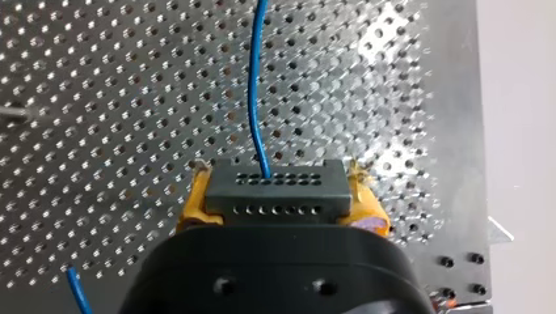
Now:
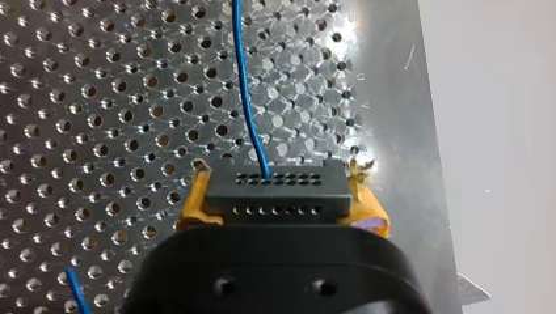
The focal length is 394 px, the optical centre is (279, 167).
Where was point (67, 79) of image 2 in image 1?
[207, 39]
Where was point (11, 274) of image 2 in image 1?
[154, 180]
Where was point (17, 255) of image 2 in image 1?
[160, 167]
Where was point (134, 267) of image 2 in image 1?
hidden
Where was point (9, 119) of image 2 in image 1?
[163, 66]
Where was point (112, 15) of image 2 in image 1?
out of view
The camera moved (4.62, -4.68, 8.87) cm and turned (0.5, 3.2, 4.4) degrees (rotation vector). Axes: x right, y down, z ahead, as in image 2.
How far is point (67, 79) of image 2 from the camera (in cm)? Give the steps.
Match in image 1: (207, 39)
Lens distortion: small
Corrected for the turn = (207, 39) rotated by (-0.5, -3.2, -4.4) degrees = (175, 48)
Parallax in x = 175 - 67 = 108 px
Pixels from centre = 175 - 279 = -104 px
Depth = (focal length · move right - pixels from centre · move ahead) / parallax = (394 · 4.62 - (-104) · 8.87) / 108 = (1820.28 - (-922.48)) / 108 = 2742.76 / 108 = 25.4 cm
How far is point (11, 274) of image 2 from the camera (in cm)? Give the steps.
Match in image 1: (154, 180)
Lens distortion: small
Corrected for the turn = (154, 180) rotated by (-0.5, -3.2, -4.4) degrees = (131, 194)
Parallax in x = 131 - 11 = 120 px
Pixels from centre = 131 - 279 = -148 px
Depth = (focal length · move right - pixels from centre · move ahead) / parallax = (394 · 4.62 - (-148) · 8.87) / 120 = (1820.28 - (-1312.76)) / 120 = 3133.04 / 120 = 26.1 cm
